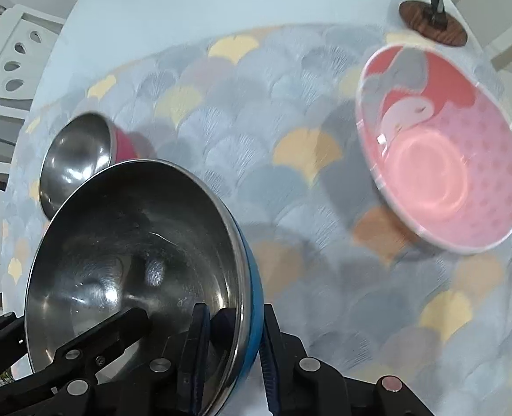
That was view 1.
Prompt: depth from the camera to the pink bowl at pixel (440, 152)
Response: 19.3 centimetres

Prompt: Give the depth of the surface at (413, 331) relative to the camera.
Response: 17.6 centimetres

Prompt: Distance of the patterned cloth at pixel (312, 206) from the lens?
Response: 21.6 centimetres

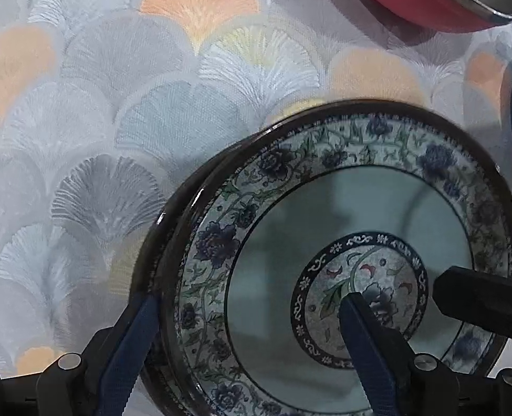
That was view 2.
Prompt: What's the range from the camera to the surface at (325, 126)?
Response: 11.4 centimetres

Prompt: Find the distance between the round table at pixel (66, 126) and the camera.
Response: 10.5 centimetres

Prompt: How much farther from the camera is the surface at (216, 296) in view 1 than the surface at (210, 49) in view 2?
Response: 2.6 centimetres

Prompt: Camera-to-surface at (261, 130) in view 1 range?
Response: 24.2 centimetres

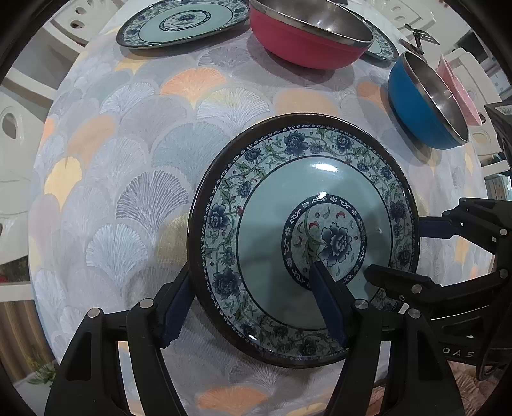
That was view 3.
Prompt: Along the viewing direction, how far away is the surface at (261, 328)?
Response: 10.1 centimetres

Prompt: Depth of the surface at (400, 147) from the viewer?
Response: 15.0 centimetres

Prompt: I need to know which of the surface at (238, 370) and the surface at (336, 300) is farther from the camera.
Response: the surface at (238, 370)

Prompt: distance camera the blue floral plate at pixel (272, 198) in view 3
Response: 11.3 centimetres

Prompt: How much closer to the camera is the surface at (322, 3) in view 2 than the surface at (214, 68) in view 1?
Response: 14.6 centimetres

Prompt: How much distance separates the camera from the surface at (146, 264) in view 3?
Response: 10.8 centimetres

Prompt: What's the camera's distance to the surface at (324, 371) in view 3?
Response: 10.6 centimetres

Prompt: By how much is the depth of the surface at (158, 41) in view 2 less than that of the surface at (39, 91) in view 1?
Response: 27.4 centimetres

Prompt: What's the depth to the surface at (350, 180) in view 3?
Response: 12.0 centimetres

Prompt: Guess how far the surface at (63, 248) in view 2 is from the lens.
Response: 10.9 centimetres

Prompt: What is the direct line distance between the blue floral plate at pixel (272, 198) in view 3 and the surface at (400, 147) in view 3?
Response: 15.3 centimetres

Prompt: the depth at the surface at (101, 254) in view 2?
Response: 11.2 centimetres

